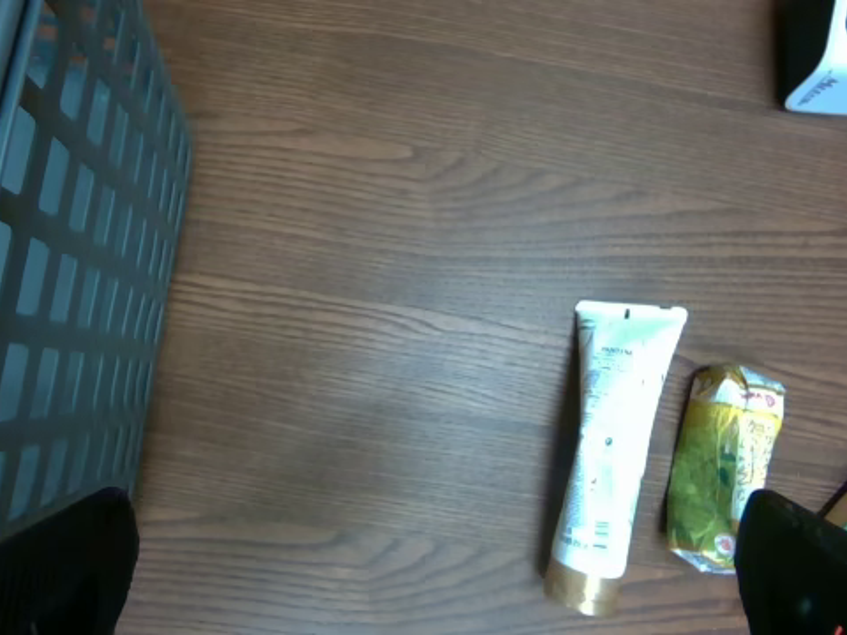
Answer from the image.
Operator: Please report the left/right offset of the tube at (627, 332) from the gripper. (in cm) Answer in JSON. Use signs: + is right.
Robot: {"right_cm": 13.8}
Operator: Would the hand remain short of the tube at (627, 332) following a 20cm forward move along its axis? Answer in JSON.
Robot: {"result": true}
